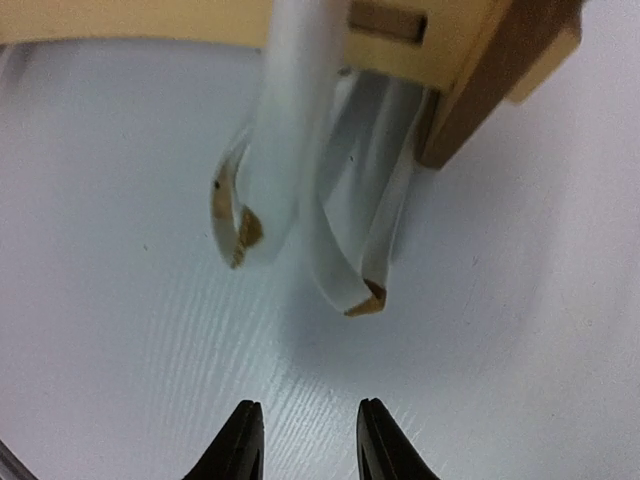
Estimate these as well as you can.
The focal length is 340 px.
depth at pixel (x=180, y=221) (mm):
156
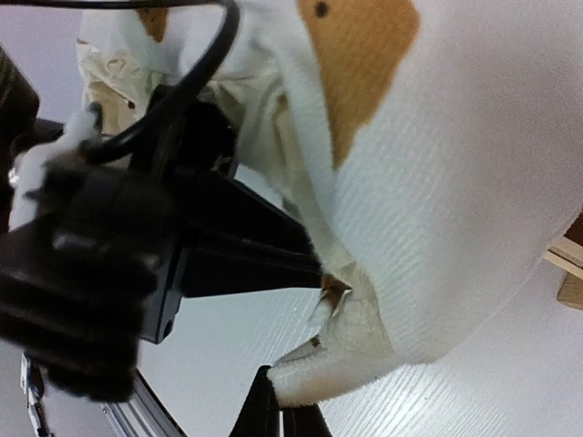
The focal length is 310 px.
depth at pixel (x=392, y=334) (mm):
67
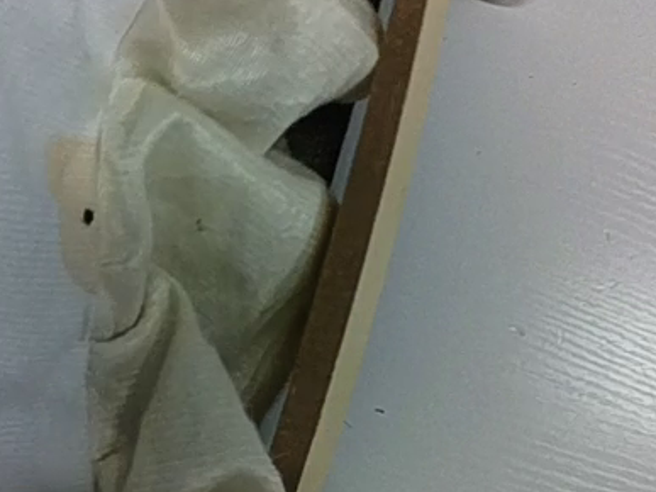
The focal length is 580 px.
depth at pixel (x=316, y=436) (mm):
130
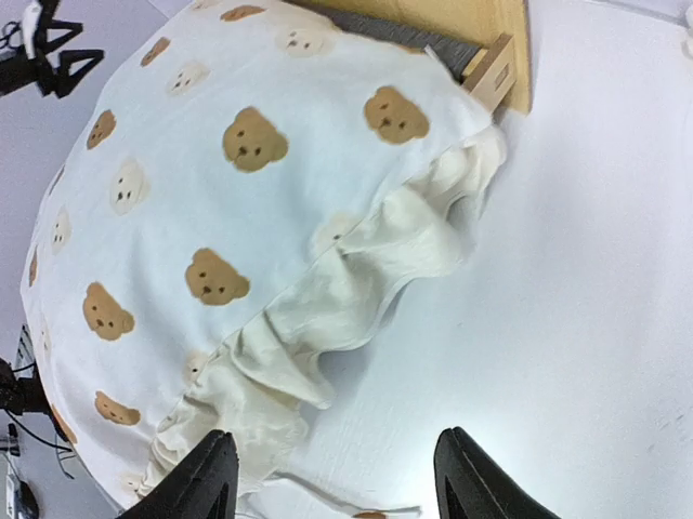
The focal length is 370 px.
depth at pixel (x=522, y=61) (mm):
235
